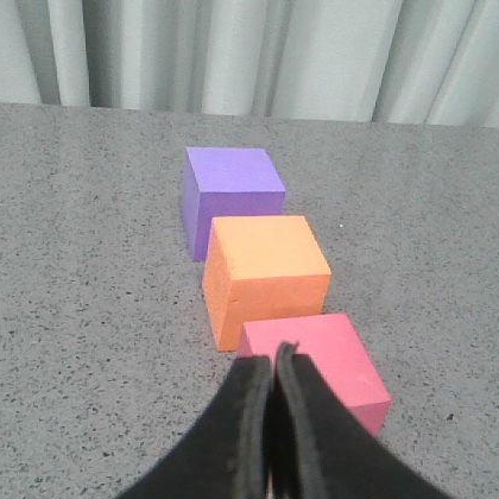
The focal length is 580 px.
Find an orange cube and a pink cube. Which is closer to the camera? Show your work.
Orange cube: at (265, 272), depth ≈ 32.8 cm
Pink cube: at (326, 338), depth ≈ 29.7 cm
Comparison: 29.7 < 32.8
Closer to the camera: pink cube
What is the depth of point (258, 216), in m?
0.371
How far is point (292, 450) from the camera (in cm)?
8.7
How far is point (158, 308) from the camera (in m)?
0.377
